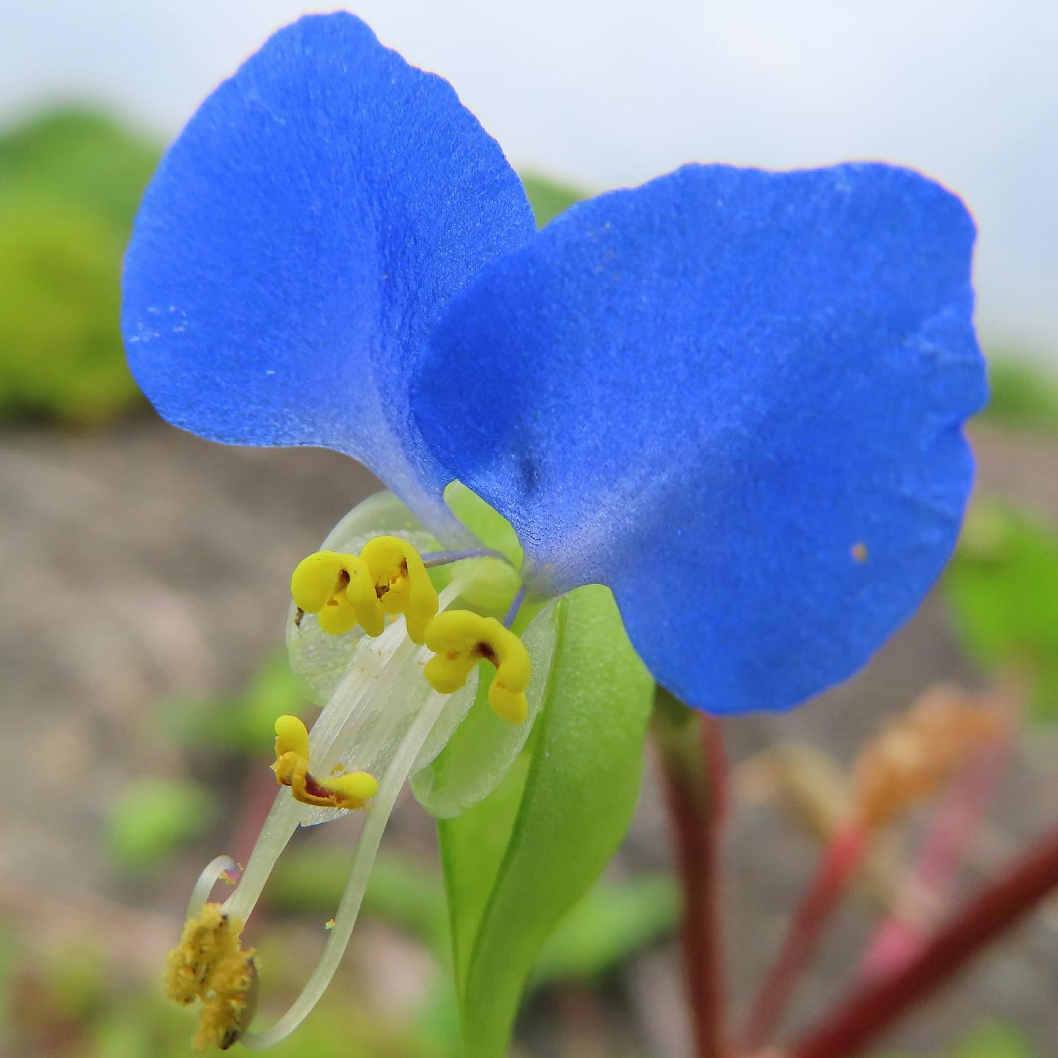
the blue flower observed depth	34 millimetres
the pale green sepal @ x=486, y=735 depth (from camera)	37 millimetres
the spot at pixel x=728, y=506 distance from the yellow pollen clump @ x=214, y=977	15 millimetres
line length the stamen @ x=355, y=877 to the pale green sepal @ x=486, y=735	4 millimetres
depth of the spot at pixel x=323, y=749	38 millimetres
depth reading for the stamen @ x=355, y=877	37 millimetres
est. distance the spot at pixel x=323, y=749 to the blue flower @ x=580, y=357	11 millimetres
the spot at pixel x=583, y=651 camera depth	36 millimetres
